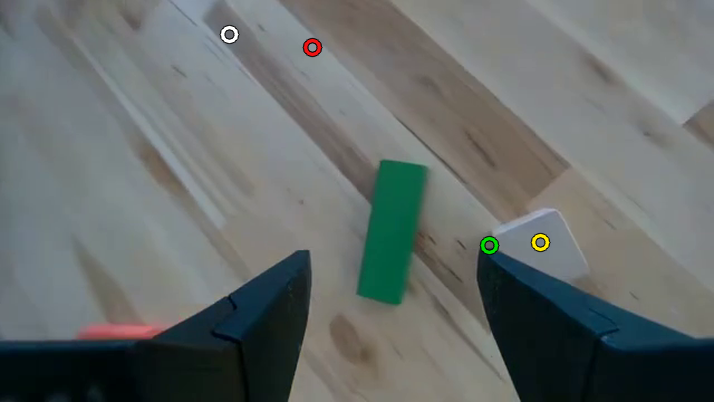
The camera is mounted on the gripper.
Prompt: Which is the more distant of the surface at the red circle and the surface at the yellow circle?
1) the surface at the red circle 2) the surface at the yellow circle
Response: 1) the surface at the red circle

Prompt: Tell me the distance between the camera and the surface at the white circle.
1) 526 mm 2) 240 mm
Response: 2) 240 mm

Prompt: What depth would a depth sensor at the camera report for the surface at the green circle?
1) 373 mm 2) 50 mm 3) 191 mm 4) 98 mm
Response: 3) 191 mm

